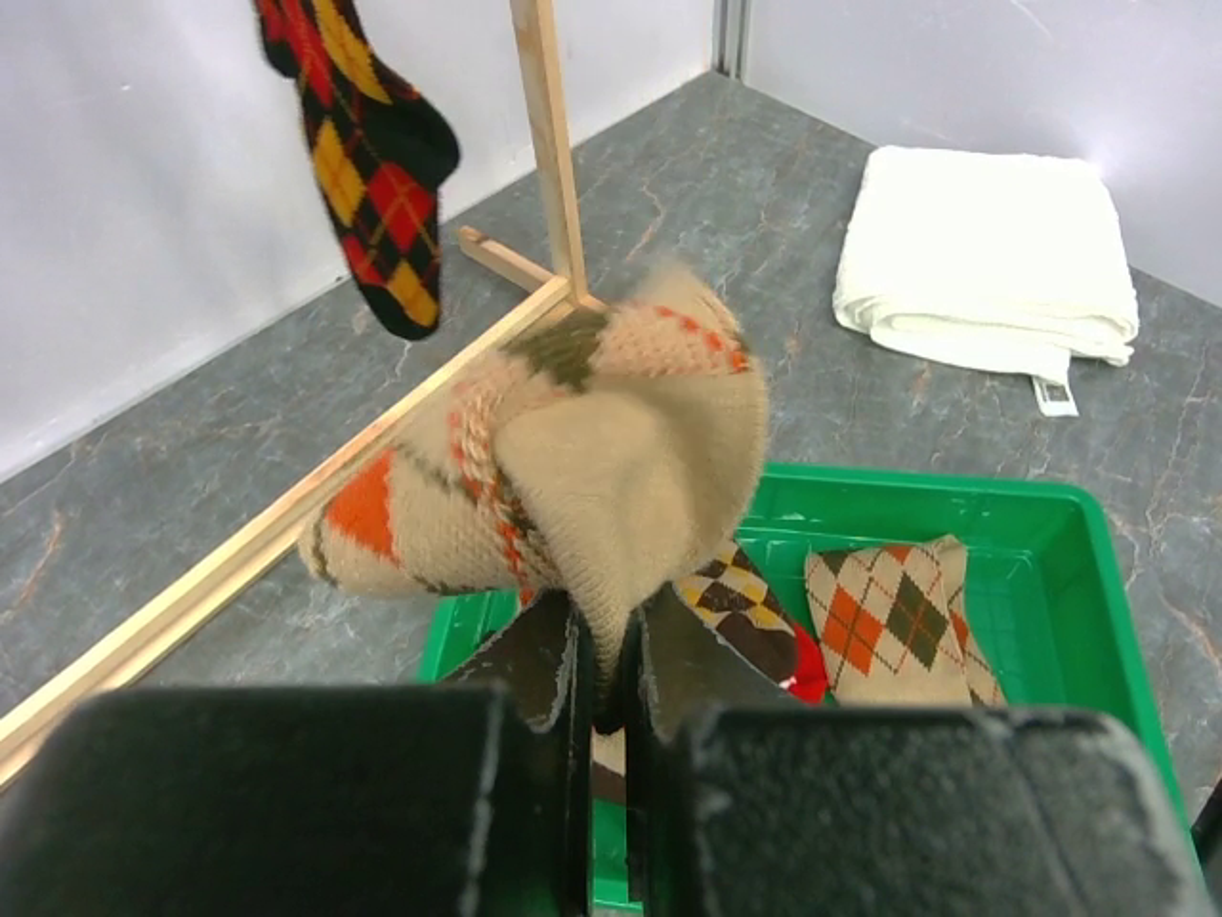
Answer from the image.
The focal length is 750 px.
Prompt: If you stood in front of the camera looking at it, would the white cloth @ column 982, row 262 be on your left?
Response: Yes.

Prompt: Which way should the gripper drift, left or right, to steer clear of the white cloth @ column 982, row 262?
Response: Left.

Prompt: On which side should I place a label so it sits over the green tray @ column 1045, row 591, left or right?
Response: Right.

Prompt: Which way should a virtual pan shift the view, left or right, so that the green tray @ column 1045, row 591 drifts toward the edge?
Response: Left.

